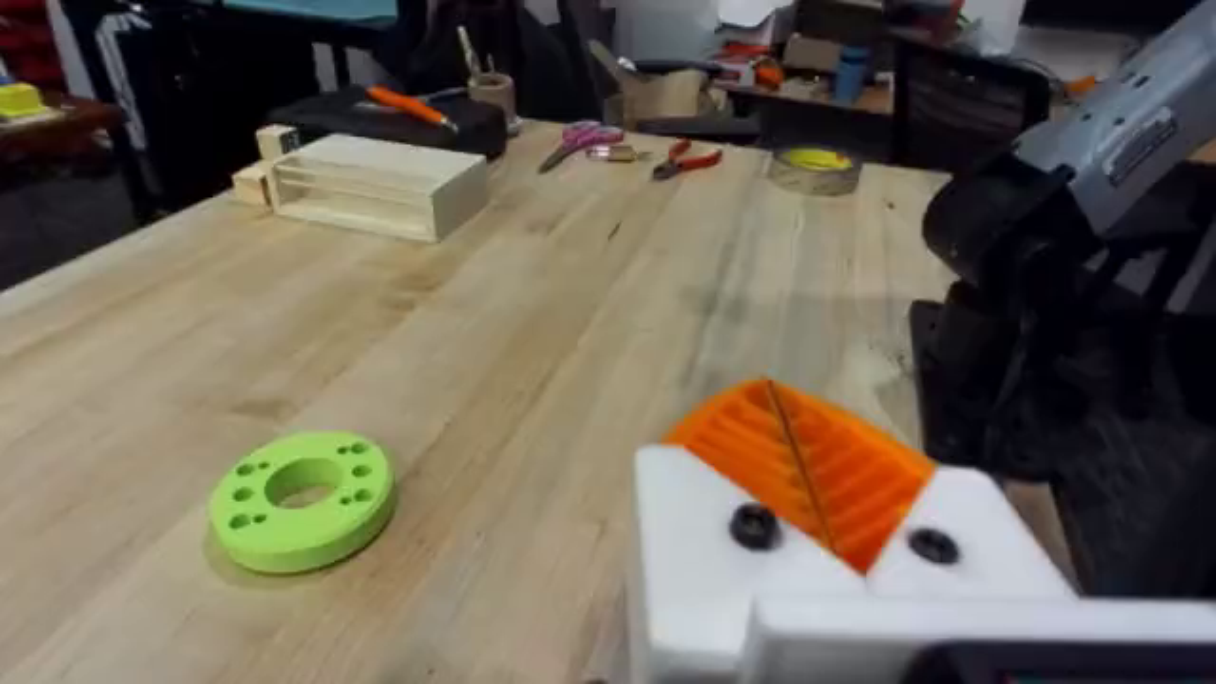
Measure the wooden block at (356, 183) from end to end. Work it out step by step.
Physical size: about 21.0 cm
Edges: (270, 171), (485, 203)
Apparent size = sqrt((485 - 270)^2 + (203 - 171)^2) = 217 px
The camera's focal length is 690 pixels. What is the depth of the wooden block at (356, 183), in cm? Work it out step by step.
Depth = focal length * physical size / apparent size = 690 * 21.0 / 217 = 66.8 cm
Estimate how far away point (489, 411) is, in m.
0.45
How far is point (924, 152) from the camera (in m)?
1.58
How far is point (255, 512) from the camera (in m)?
0.34
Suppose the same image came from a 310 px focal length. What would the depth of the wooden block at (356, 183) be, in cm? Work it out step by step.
Depth = focal length * physical size / apparent size = 310 * 21.0 / 217 = 30.0 cm
